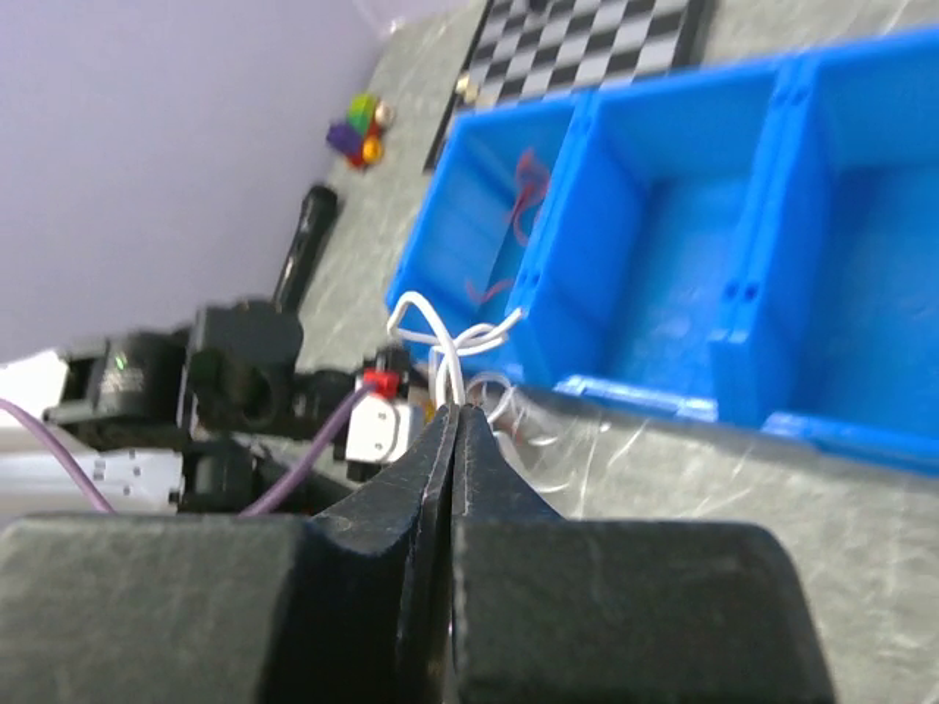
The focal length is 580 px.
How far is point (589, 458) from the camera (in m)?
0.473
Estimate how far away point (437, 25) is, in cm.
87.7
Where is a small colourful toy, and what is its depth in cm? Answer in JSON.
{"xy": [354, 138], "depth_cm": 81.1}
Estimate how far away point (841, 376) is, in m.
0.383
